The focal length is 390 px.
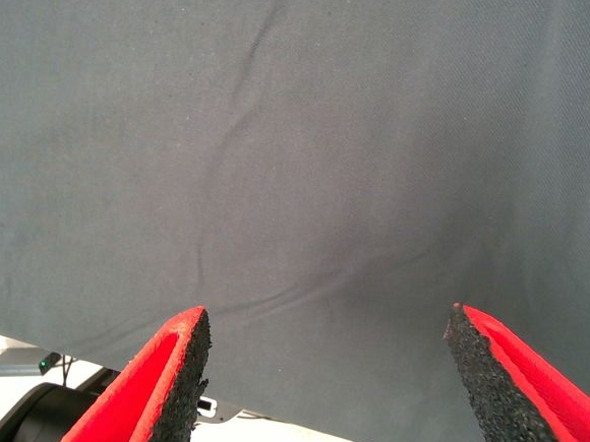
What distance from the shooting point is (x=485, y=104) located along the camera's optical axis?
0.594 ft

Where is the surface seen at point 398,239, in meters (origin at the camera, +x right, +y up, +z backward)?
(0.054, -0.010, -0.205)

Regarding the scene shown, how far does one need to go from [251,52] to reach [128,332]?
0.592ft

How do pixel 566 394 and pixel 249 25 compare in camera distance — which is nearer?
pixel 566 394

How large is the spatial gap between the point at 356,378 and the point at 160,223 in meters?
0.147

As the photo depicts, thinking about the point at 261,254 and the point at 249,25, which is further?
the point at 261,254

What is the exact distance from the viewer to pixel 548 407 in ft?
0.222

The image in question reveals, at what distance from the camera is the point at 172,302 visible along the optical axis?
0.233 meters

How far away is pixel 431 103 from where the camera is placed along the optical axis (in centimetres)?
18.4

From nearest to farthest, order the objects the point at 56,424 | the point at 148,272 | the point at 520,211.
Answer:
the point at 520,211 < the point at 148,272 < the point at 56,424

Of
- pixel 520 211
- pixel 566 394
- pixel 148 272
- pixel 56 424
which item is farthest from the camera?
pixel 56 424

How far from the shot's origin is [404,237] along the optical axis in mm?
204

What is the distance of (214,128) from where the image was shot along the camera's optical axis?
20.0cm

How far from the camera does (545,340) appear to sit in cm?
21.0

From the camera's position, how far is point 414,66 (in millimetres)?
180

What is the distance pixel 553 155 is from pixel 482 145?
0.110 ft

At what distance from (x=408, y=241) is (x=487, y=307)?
0.057m

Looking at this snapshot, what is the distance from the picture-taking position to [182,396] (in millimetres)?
77

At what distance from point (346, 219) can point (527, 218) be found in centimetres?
9.0

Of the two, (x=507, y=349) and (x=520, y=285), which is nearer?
(x=507, y=349)

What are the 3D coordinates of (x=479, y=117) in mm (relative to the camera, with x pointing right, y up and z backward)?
(86, 49, -183)

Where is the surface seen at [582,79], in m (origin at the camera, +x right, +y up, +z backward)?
(0.128, 0.063, -0.173)
